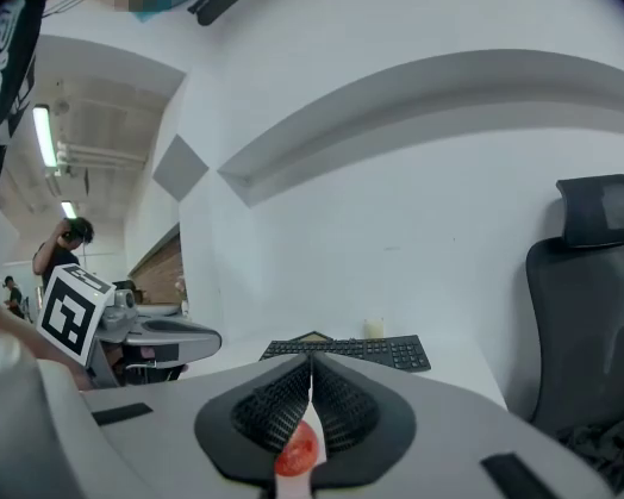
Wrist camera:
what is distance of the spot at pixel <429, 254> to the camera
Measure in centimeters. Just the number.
45.8

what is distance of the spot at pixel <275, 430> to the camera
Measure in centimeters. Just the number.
6.3

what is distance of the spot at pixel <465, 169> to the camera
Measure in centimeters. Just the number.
39.8

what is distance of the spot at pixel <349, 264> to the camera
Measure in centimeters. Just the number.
58.5

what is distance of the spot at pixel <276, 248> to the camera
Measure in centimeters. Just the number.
75.0

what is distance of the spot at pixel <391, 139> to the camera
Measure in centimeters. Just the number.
50.5

